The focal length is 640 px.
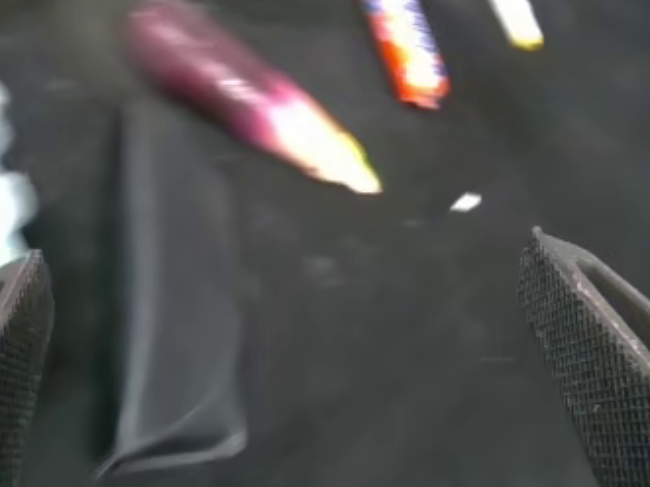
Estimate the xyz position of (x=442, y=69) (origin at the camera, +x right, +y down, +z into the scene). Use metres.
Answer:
(0.082, -0.124, 0.481)

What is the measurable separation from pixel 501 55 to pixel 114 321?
0.377 m

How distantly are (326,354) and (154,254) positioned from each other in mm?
114

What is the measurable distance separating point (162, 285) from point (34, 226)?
0.252ft

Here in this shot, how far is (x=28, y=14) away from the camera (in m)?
0.340

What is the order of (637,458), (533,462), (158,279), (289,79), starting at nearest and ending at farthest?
1. (637,458)
2. (158,279)
3. (533,462)
4. (289,79)

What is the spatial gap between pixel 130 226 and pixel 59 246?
43 millimetres

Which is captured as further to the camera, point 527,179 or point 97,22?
point 527,179

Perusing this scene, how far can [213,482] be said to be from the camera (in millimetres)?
284

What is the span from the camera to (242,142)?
373mm

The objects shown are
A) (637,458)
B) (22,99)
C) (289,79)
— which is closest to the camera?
(637,458)

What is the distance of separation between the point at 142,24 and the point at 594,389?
311mm

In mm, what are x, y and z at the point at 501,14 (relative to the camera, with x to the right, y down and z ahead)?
(137, -180, 539)

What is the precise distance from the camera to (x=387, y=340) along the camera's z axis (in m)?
0.365

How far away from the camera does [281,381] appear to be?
323 mm

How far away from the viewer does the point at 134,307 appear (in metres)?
0.266

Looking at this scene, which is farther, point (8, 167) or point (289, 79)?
point (289, 79)

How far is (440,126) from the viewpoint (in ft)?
1.497

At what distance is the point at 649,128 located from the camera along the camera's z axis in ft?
1.858

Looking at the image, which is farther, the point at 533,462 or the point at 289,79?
the point at 289,79

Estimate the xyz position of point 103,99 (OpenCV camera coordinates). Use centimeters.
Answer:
(-12.2, -8.0, 34.1)

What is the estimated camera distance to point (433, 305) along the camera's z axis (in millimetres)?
390

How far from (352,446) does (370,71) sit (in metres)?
0.251
